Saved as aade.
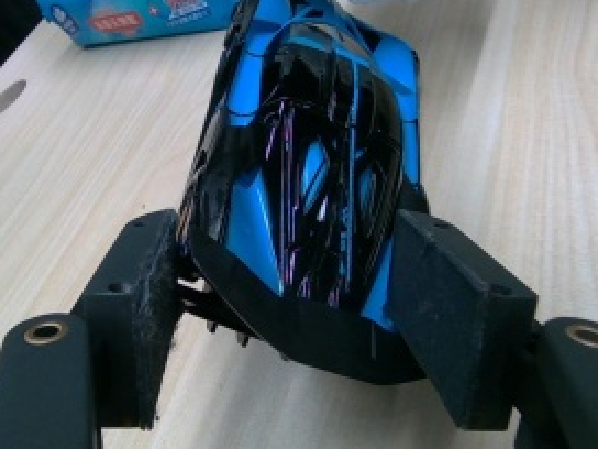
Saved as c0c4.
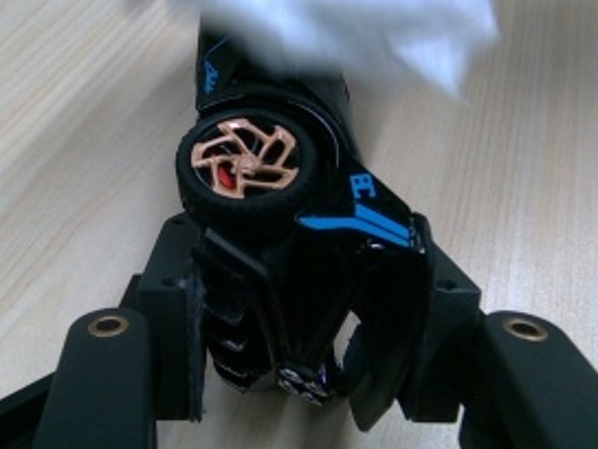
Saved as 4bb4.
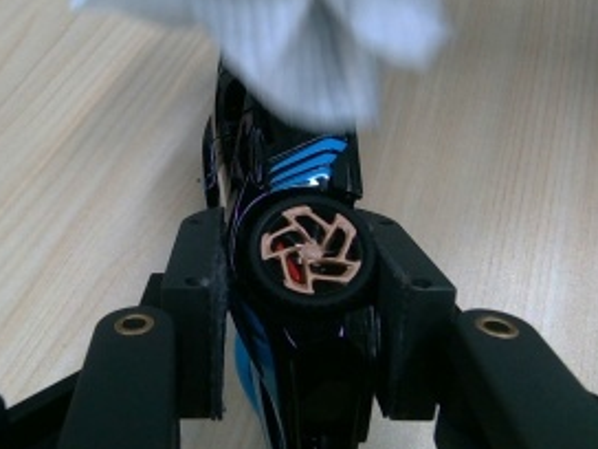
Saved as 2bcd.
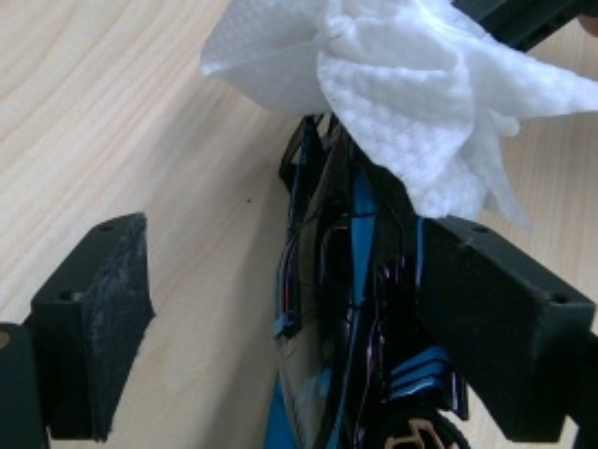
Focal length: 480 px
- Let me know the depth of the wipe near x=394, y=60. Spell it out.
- Ninety-six millimetres.
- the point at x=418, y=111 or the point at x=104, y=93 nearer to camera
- The point at x=418, y=111.
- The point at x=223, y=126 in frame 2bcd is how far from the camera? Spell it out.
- One hundred ninety-nine millimetres.
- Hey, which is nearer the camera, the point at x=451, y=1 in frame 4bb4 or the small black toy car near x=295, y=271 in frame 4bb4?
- The small black toy car near x=295, y=271 in frame 4bb4.
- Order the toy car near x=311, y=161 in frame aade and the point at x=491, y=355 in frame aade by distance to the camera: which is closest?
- The point at x=491, y=355 in frame aade.
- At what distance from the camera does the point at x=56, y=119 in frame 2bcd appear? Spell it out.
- One hundred eighty-two millimetres.
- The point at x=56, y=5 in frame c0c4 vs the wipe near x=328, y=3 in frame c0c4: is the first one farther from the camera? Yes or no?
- Yes.
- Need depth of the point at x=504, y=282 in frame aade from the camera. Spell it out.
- Seventy-two millimetres.
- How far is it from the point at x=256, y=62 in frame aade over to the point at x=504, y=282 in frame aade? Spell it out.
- Seventy-two millimetres.
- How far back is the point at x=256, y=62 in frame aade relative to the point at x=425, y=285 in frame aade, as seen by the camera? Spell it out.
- Twenty-six millimetres.
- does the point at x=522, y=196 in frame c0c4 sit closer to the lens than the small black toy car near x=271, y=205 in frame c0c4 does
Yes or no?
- No.
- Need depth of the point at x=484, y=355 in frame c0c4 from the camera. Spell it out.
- Seventy millimetres.
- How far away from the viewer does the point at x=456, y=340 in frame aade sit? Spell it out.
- Seventy-seven millimetres.
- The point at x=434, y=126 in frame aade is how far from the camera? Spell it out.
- One hundred seventy-six millimetres.
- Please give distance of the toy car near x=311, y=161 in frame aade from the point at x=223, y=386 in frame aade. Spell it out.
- Eighty-five millimetres.
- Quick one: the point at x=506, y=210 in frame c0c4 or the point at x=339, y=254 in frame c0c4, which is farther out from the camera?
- The point at x=506, y=210 in frame c0c4.
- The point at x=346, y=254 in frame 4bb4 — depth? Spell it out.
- Eighty-seven millimetres.
